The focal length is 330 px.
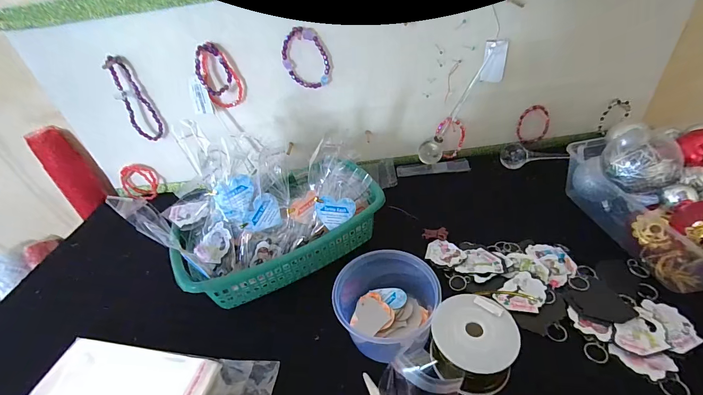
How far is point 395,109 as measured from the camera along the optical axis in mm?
522

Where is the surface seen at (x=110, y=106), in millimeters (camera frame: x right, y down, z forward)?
(-359, -135, 484)

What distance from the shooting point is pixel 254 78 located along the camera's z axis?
0.498 meters

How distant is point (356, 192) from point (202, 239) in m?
0.186

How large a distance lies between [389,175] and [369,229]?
137 mm

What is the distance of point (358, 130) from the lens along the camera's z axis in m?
0.542

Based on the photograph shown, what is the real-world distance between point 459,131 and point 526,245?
8.93 inches

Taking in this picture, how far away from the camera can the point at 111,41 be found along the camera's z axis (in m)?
0.446

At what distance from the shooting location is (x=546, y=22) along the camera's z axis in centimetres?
46.7

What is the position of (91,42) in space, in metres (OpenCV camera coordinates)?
(-0.352, -0.210, 0.441)

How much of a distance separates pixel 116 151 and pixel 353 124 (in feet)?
1.305

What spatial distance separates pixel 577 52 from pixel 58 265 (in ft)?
2.706

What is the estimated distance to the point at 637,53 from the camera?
477 millimetres

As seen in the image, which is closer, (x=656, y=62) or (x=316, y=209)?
(x=316, y=209)

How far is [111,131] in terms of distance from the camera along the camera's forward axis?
1.691 feet

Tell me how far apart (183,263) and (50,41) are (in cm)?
37.8

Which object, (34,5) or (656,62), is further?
(656,62)

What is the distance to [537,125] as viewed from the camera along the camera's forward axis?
52.9 cm

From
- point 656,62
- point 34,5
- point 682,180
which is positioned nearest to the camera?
point 682,180

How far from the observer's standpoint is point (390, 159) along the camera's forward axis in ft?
1.805

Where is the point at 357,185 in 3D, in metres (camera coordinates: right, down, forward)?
(0.007, -0.015, 0.395)

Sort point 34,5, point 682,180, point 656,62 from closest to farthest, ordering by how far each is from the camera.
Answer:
point 682,180 → point 34,5 → point 656,62

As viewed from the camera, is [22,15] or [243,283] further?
[22,15]
